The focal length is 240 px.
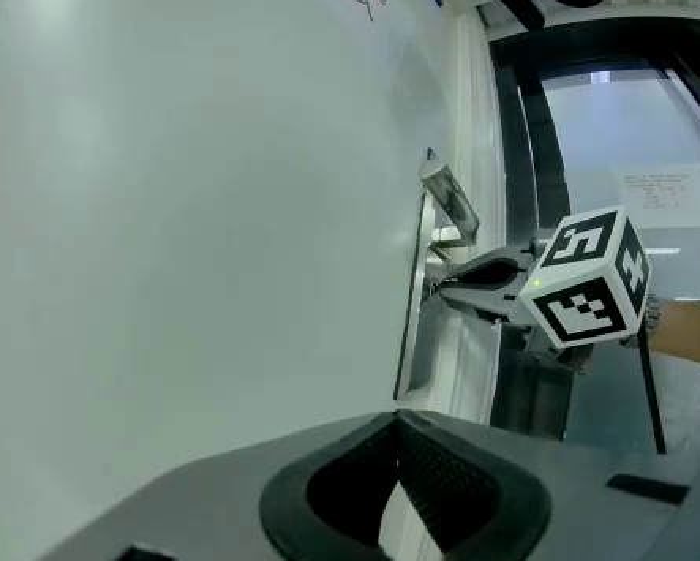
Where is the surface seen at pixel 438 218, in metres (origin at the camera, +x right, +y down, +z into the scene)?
(0.109, -0.079, 0.283)

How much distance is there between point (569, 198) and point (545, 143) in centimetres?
25.7

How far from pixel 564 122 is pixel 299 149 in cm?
107.7

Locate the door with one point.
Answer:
(171, 210)

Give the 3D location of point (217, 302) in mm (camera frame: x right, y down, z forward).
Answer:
(-75, 12, 130)

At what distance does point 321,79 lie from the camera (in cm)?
17.9

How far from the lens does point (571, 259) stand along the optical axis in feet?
0.370

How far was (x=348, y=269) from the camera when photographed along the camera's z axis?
0.199m

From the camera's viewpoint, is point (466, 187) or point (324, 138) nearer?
point (324, 138)

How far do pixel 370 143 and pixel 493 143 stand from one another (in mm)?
376

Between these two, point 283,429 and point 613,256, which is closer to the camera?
point 613,256

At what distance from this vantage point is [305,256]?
17.2cm

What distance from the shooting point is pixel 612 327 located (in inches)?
3.79

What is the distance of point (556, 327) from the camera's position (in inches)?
5.05

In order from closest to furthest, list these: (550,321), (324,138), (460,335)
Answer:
(550,321) → (324,138) → (460,335)

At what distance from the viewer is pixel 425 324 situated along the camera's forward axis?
0.269 metres

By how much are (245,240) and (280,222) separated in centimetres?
2.7

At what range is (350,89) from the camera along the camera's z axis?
0.661ft
